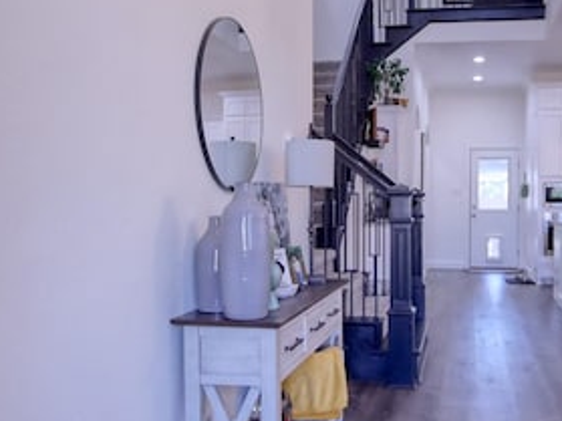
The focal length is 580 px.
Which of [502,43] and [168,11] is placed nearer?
[168,11]

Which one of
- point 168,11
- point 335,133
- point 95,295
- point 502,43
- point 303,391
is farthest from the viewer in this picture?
point 502,43

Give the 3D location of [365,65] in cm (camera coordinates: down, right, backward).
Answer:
(-162, 98, -641)

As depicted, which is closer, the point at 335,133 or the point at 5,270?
the point at 5,270

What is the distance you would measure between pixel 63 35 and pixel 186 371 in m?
1.22

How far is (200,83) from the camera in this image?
95.1 inches

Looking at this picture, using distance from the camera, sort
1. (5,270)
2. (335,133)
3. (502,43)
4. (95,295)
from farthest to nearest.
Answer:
(502,43) > (335,133) > (95,295) > (5,270)

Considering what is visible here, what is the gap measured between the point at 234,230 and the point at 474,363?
2.81m

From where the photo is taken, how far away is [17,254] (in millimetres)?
1539

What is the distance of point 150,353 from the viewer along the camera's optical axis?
2.11 m

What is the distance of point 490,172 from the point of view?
964 cm

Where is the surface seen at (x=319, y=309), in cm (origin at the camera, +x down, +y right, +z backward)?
(46, 19, -270)

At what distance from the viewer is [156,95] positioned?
214 cm

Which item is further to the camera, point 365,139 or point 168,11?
point 365,139

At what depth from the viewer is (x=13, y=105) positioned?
1523 millimetres

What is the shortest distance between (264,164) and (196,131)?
868mm

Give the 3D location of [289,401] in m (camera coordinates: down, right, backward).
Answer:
(0.91, 0.06, -2.77)

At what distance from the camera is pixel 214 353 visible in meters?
2.21

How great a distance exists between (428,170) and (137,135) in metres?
8.04

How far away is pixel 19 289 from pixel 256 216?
33.5 inches

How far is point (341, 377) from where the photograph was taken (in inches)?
115

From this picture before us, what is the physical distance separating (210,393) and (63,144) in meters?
1.07

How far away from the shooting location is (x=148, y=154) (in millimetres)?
2095
